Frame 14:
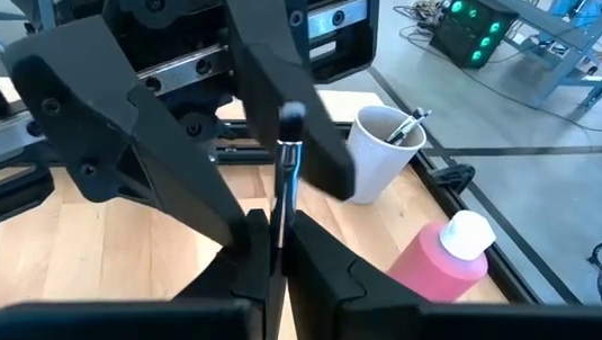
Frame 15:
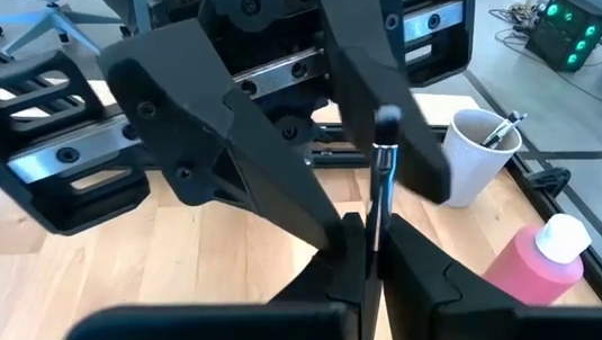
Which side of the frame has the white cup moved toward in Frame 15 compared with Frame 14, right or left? right
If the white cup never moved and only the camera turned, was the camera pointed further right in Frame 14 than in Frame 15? yes
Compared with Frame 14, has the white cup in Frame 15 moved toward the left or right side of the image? right
